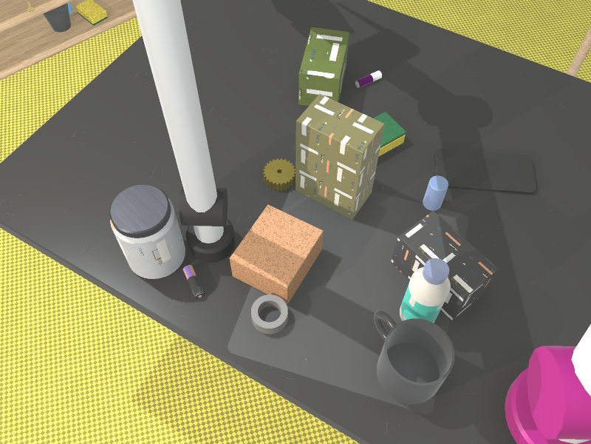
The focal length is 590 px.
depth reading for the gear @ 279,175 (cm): 93.7
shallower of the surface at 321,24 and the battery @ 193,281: battery @ 193,281
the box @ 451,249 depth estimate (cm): 79.9
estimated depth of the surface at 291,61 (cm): 110.5
